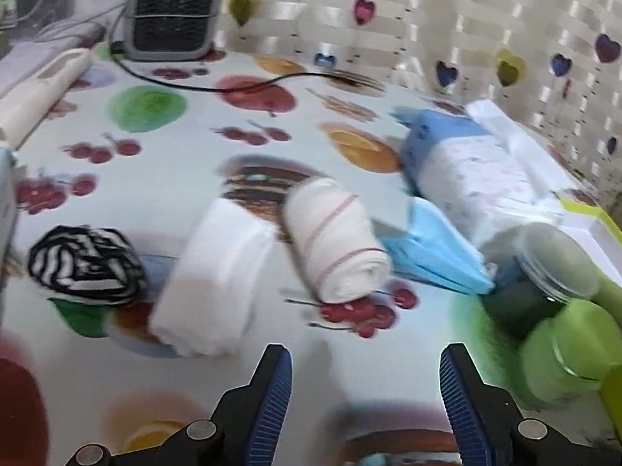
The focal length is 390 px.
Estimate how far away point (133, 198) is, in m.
0.237
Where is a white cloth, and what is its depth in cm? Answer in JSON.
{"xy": [345, 264], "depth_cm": 20.7}
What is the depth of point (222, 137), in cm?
31.9
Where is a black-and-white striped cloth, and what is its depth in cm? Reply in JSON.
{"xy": [83, 264], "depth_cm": 16.7}
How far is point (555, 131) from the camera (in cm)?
78.0
